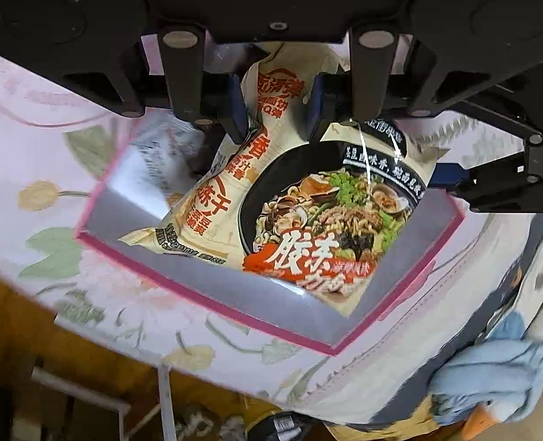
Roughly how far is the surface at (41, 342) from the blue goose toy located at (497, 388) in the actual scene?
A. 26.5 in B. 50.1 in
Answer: B
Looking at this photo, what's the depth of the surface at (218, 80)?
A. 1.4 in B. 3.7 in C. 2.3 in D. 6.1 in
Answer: B
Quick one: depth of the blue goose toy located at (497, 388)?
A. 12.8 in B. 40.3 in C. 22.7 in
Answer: C
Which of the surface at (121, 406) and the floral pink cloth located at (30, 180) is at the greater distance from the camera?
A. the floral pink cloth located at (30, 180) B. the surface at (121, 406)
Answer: B
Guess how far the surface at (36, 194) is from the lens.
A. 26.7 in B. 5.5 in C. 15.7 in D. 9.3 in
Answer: D
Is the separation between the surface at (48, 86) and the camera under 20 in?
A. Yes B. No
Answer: A
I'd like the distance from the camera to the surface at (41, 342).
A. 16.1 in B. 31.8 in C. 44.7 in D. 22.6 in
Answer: B
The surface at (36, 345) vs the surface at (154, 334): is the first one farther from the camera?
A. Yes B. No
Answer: A
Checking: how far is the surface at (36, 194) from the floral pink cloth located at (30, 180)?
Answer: 0.6 in
